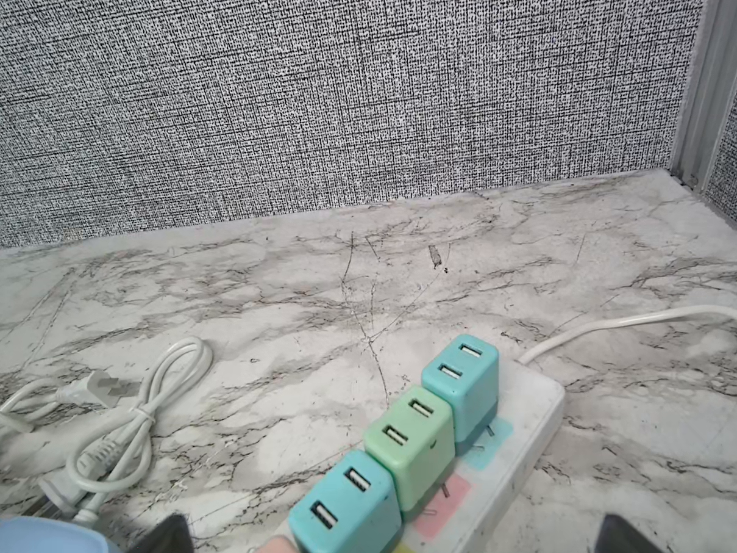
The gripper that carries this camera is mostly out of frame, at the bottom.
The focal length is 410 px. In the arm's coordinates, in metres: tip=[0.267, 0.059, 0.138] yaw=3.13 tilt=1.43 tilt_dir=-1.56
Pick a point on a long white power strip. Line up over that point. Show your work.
Long white power strip: pixel (520, 435)
Where the gripper would land: below the image
Error right in the image ≈ 0.051 m
Error up in the image ≈ 0.102 m
Image right, in the arm's axes = (cos(yaw), sin(yaw)) = (cos(3.13), sin(3.13)) = (-1.000, 0.012)
Image up, in the arm's axes = (-sin(yaw), cos(yaw)) = (-0.012, -1.000)
Move = error right * image right + error up * image up = 0.051 * (-1.000, 0.012) + 0.102 * (-0.012, -1.000) = (-0.052, -0.101) m
Target = tip + move = (0.267, 0.059) + (-0.052, -0.101) = (0.215, -0.042) m
Length of the move = sqrt((-0.052)^2 + (-0.101)^2) = 0.114 m
Lined up already (within 0.02 m)? 0.114 >= 0.02, so no
